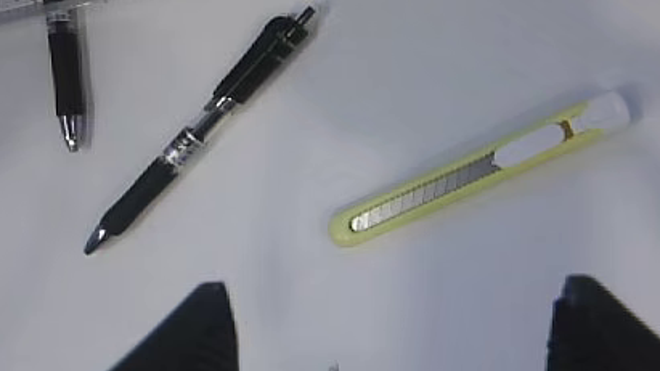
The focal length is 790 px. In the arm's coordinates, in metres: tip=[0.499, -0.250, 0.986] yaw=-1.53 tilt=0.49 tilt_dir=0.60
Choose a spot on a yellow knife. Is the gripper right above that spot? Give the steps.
Yellow knife: pixel (485, 167)
Going straight down, the gripper lands at: (513, 190)
Error right in the picture: about -0.010 m
Error up in the picture: about 0.009 m
Picture right, in the arm's axes = (cos(yaw), sin(yaw)) = (cos(-1.53), sin(-1.53)) = (0.041, -0.999)
Picture up, in the arm's axes = (-sin(yaw), cos(yaw)) = (0.999, 0.041)
Move = error right * picture right + error up * picture up = -0.010 * (0.041, -0.999) + 0.009 * (0.999, 0.041) = (0.009, 0.010) m
Goal = tip + move = (0.499, -0.250) + (0.009, 0.010) = (0.508, -0.240) m
Length of the move = sqrt(0.009^2 + 0.010^2) = 0.013 m
Lined up (within 0.02 m)? 0.013 < 0.02, so yes
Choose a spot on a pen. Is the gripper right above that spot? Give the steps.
Pen: pixel (199, 127)
Going straight down, the gripper lands at: (513, 190)
Error right in the picture: about -0.133 m
Error up in the picture: about 0.026 m
Picture right, in the arm's axes = (cos(yaw), sin(yaw)) = (cos(-1.53), sin(-1.53)) = (0.041, -0.999)
Picture up, in the arm's axes = (-sin(yaw), cos(yaw)) = (0.999, 0.041)
Move = error right * picture right + error up * picture up = -0.133 * (0.041, -0.999) + 0.026 * (0.999, 0.041) = (0.021, 0.134) m
Goal = tip + move = (0.499, -0.250) + (0.021, 0.134) = (0.520, -0.116) m
Length of the move = sqrt(0.021^2 + 0.134^2) = 0.136 m
Lined up (within 0.02 m)? 0.136 >= 0.02, so no
